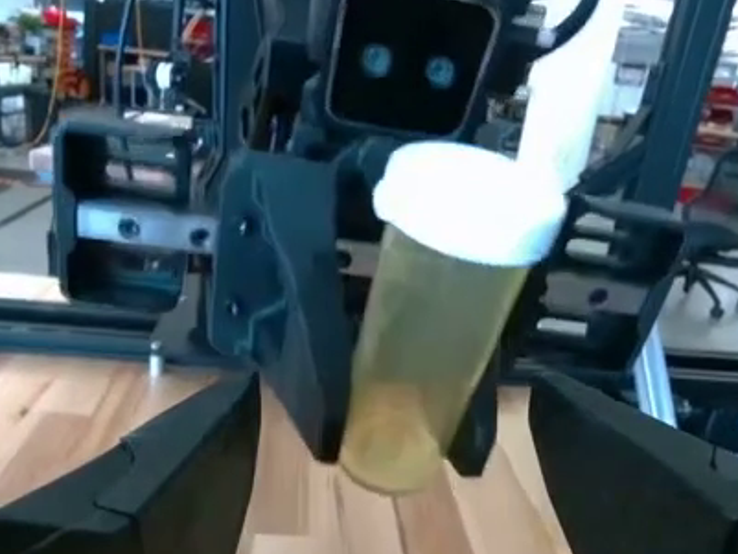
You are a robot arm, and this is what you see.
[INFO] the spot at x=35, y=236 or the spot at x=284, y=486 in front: The spot at x=284, y=486
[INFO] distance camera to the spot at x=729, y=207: 3.60 m
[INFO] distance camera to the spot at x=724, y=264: 3.55 m
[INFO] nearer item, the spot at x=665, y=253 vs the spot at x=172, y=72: The spot at x=665, y=253
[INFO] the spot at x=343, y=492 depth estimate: 0.40 m
